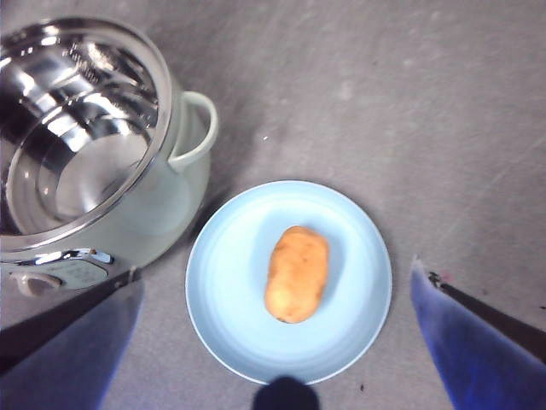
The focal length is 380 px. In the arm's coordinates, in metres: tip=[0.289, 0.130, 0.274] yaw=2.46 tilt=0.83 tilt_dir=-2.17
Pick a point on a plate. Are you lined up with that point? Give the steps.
Plate: pixel (230, 282)
Where the gripper would land if lowered vertically: (300, 350)
Offset right in the picture ~ -0.070 m
Offset up in the picture ~ 0.064 m
Picture right, in the arm's axes = (cos(yaw), sin(yaw)) = (cos(2.46), sin(2.46)) = (-0.777, 0.630)
Picture up, in the arm's axes = (-sin(yaw), cos(yaw)) = (-0.630, -0.777)
Move = offset right * picture right + offset up * picture up = -0.070 * (-0.777, 0.630) + 0.064 * (-0.630, -0.777) = (0.014, -0.094) m
New position = tip + move = (0.289, 0.130) + (0.014, -0.094) = (0.303, 0.036) m
Length of the move = sqrt(0.014**2 + (-0.094)**2) = 0.095 m
Lined up (within 0.02 m)? 0.095 >= 0.02, so no
